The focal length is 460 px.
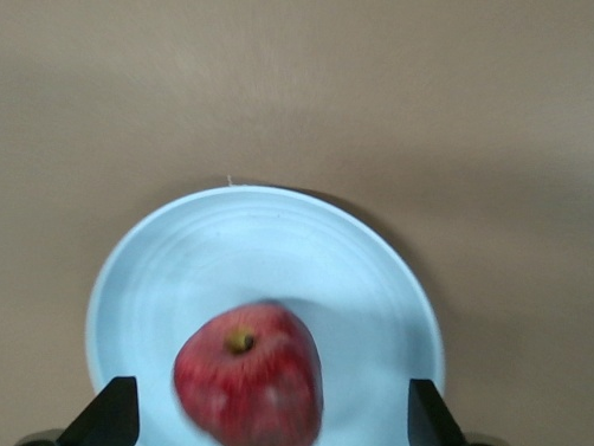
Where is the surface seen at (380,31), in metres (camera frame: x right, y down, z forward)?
(0.041, -0.095, 0.228)

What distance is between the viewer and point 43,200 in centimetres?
27.7

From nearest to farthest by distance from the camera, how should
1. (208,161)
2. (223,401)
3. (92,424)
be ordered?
(92,424), (223,401), (208,161)

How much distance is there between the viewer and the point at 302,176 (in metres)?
0.248

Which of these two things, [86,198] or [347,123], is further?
[86,198]

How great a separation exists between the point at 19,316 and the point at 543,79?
1.105 ft

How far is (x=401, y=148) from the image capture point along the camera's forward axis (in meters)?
0.237

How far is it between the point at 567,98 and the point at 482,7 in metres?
0.060

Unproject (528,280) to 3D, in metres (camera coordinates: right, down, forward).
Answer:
(0.123, 0.031, 0.241)

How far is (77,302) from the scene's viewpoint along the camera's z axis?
28.9 centimetres

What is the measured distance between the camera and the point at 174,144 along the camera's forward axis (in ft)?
0.841

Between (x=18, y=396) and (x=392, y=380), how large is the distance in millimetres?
254

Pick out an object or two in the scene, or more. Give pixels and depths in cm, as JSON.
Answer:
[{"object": "plate", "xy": [215, 238], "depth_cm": 25.8}, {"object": "apple", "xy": [251, 380], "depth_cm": 20.0}]

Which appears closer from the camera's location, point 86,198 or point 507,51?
point 507,51

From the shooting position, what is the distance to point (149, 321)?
0.274 meters

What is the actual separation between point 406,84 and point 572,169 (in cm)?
9.3

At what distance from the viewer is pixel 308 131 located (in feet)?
0.798

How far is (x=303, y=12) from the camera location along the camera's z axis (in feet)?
0.760
